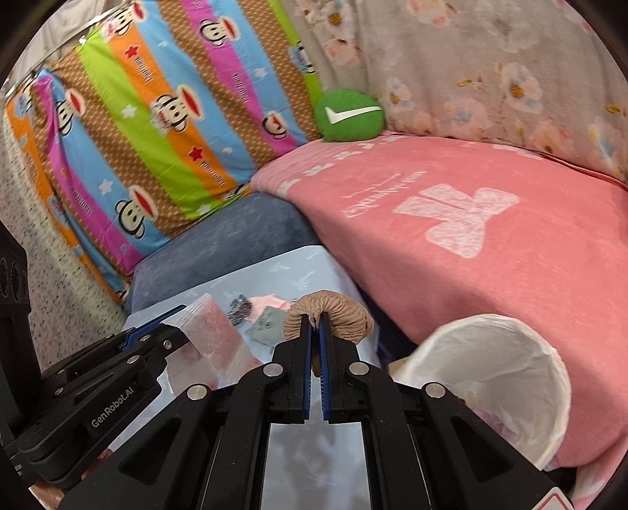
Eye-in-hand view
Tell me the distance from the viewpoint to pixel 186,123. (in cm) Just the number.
75.9
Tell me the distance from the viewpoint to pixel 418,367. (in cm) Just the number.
27.0
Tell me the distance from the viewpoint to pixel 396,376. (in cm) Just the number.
26.6
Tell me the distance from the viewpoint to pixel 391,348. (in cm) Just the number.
60.7
